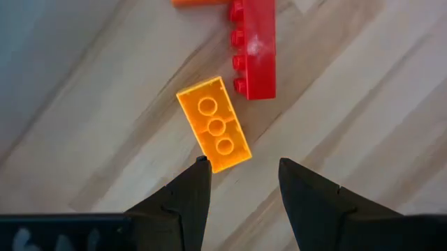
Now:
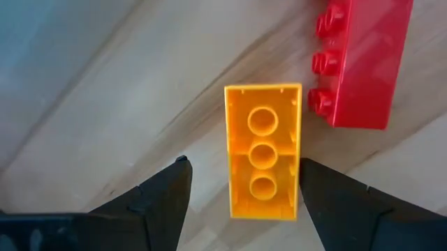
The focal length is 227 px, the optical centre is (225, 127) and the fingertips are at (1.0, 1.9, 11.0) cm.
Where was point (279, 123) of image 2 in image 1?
[218, 104]
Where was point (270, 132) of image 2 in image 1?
[215, 111]
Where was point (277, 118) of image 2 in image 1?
[216, 101]
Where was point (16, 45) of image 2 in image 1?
out of view
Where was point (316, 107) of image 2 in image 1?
[237, 89]
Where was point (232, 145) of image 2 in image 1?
[195, 128]
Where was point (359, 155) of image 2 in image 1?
[271, 116]
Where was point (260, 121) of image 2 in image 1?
[206, 106]
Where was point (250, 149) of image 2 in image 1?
[207, 126]
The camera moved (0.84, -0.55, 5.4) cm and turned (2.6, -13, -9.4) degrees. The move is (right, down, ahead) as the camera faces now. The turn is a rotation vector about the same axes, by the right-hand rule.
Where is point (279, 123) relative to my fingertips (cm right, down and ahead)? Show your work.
In image 1: (218, 104)
Lens distortion: small
Without the rotation = (218, 104) rotated by (-2.6, 13, 9.4) degrees = (273, 117)
Parallax in x = 273 − 279 = -6 px, too small to triangulate
Estimated depth ≈ 9.7 cm
Right of the camera = (x − centre x) × depth / focal length = (279 − 225) × 9.7 / 227 = 2.3 cm
Down from the camera = (y − centre y) × depth / focal length = (123 − 127) × 9.7 / 227 = -0.2 cm
From the fingertips = (right, down, depth) − fingertips = (2.3, -0.2, 9.7) − (1.0, 1.9, 11.0) = (1.3, -2.1, -1.3) cm
Between the fingers? no
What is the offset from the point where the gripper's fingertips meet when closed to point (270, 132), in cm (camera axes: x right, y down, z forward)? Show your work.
In image 1: (215, 111)
Lens distortion: small
Without the rotation = (215, 111) rotated by (-2.6, 13, 9.4) degrees = (269, 124)
Parallax in y = 124 − 132 = -8 px, too small to triangulate
Estimated depth ≈ 9.6 cm
Right of the camera = (x − centre x) × depth / focal length = (270 − 225) × 9.6 / 227 = 1.9 cm
Down from the camera = (y − centre y) × depth / focal length = (132 − 127) × 9.6 / 227 = 0.2 cm
From the fingertips = (right, down, depth) − fingertips = (1.9, 0.2, 9.6) − (1.0, 1.9, 11.0) = (0.9, -1.7, -1.4) cm
Between the fingers? no
